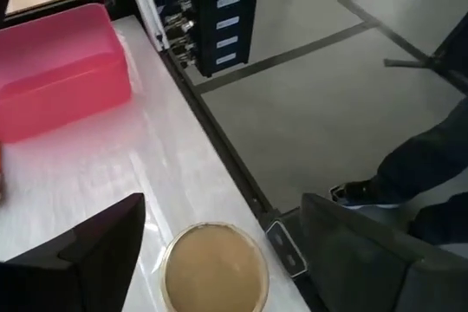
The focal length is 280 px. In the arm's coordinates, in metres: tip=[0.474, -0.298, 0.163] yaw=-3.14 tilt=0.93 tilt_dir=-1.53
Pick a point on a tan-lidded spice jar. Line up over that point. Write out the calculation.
Tan-lidded spice jar: at (214, 269)
Spot straight below the gripper: (224, 248)
Gap right in the picture: about -0.006 m
Gap up in the picture: about -0.010 m
Picture right, in the arm's axes = (cos(yaw), sin(yaw)) = (cos(-3.14), sin(-3.14)) = (-1.000, -0.002)
Picture up, in the arm's axes = (-sin(yaw), cos(yaw)) = (0.002, -1.000)
Move = gap right * picture right + gap up * picture up = -0.006 * (-1.000, -0.002) + (-0.010) * (0.002, -1.000) = (0.006, 0.010) m
Goal = tip + move = (0.474, -0.298) + (0.006, 0.010) = (0.480, -0.288) m
Distance to move = sqrt(0.006^2 + 0.010^2) = 0.012 m
Lined up already (within 0.02 m)? 0.012 < 0.02, so yes
